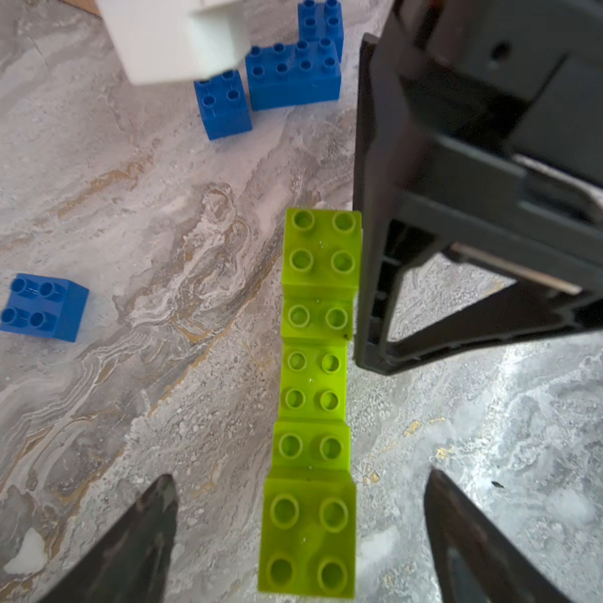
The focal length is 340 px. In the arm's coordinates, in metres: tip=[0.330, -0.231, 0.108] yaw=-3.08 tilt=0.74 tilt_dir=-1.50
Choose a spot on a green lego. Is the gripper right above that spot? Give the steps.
Green lego: at (316, 391)
Going straight down, the gripper lands at: (303, 469)
Error right in the picture: about 0.006 m
Error up in the picture: about 0.025 m
Picture right, in the arm's axes = (cos(yaw), sin(yaw)) = (cos(-3.08), sin(-3.08)) = (-0.998, -0.062)
Picture up, in the arm's axes = (-sin(yaw), cos(yaw)) = (0.062, -0.998)
Move = error right * picture right + error up * picture up = 0.006 * (-0.998, -0.062) + 0.025 * (0.062, -0.998) = (-0.004, -0.025) m
Goal = tip + move = (0.330, -0.231) + (-0.004, -0.025) = (0.326, -0.256) m
Distance to move = sqrt((-0.004)^2 + (-0.025)^2) = 0.025 m
Lined up (within 0.02 m)? 0.025 >= 0.02, so no
